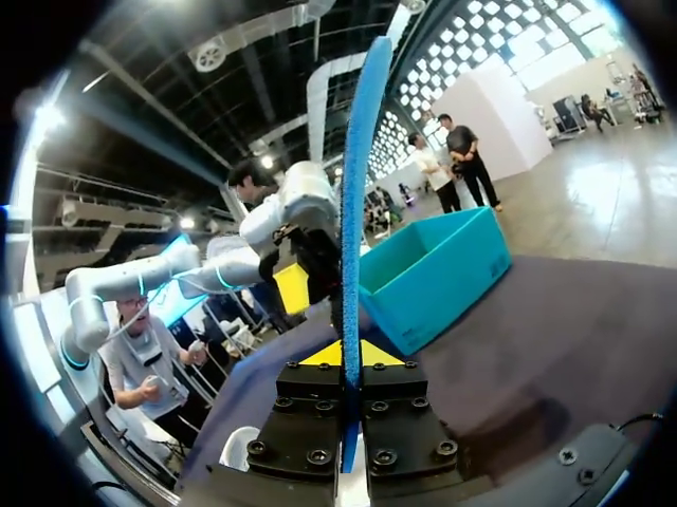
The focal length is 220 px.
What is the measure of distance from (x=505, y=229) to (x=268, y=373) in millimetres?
2854

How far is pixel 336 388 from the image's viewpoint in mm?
72

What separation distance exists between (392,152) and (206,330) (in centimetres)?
730.5

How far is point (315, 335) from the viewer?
700 mm

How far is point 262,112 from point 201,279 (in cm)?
596.4

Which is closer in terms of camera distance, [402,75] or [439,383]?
[439,383]

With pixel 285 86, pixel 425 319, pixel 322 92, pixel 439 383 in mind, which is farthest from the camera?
pixel 322 92

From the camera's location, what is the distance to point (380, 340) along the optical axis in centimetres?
46.2

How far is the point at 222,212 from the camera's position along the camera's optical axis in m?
6.235

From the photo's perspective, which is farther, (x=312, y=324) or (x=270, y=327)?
(x=270, y=327)

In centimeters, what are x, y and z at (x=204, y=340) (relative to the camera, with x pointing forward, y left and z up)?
(276.8, 233.9, -127.4)

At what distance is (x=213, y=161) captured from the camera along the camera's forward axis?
16.703 ft

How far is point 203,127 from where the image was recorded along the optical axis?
3844mm

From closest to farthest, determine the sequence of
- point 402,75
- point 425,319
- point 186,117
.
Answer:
1. point 425,319
2. point 186,117
3. point 402,75

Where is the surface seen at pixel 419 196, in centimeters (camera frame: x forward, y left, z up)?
(677.9, -212.8, 202.9)

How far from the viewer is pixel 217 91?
308.6 centimetres

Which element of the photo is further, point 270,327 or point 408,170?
point 408,170

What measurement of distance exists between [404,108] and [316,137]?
3034mm

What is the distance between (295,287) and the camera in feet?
0.590

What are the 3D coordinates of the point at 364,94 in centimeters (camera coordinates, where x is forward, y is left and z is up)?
(5.5, -0.3, 5.1)

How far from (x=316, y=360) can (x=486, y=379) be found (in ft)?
0.807

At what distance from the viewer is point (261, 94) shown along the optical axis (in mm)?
3929

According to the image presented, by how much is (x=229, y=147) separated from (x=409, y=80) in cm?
572.2
